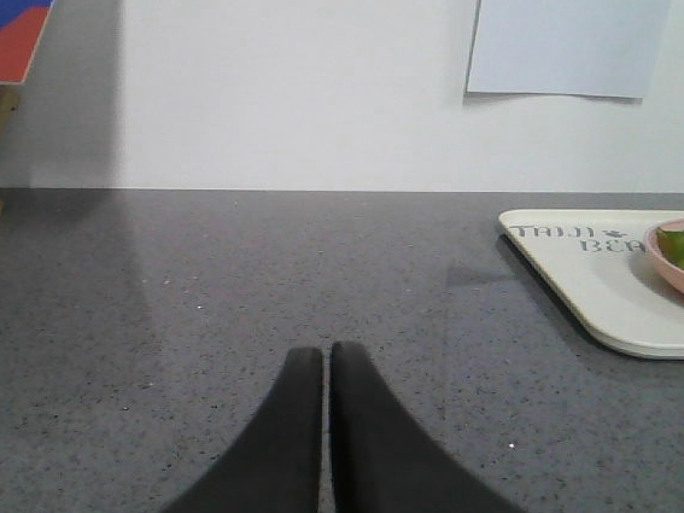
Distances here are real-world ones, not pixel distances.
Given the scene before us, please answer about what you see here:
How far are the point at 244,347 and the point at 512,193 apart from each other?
46.3 cm

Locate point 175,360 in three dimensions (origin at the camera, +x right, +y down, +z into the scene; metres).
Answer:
(-0.103, 0.064, 0.369)

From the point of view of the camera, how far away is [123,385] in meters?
0.34

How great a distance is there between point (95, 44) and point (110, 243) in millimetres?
261

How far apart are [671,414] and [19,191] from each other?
670 millimetres

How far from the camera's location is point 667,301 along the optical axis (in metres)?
0.46

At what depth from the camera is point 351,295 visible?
45.6 centimetres

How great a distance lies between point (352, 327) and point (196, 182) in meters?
0.40

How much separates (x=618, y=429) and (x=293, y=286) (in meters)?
0.24

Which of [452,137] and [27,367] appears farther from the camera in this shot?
[452,137]

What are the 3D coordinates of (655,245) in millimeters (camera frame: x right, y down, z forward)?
(266, -10, 520)

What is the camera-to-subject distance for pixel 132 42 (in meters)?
0.66

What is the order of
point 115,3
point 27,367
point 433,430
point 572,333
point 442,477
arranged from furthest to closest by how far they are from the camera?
point 115,3 > point 572,333 > point 27,367 > point 433,430 > point 442,477

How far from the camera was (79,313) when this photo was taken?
1.393 ft

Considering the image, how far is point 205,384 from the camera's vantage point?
34.7 centimetres

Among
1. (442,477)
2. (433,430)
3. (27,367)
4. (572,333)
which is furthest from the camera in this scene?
(572,333)

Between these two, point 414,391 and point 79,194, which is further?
point 79,194

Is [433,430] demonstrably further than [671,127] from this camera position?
No

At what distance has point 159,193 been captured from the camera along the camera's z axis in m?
0.69

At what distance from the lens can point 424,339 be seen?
1.309 ft

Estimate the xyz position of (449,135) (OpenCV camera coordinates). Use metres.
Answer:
(0.129, -0.145, 0.719)

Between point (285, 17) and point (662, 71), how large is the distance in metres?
0.44

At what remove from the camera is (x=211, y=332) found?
40.1 cm
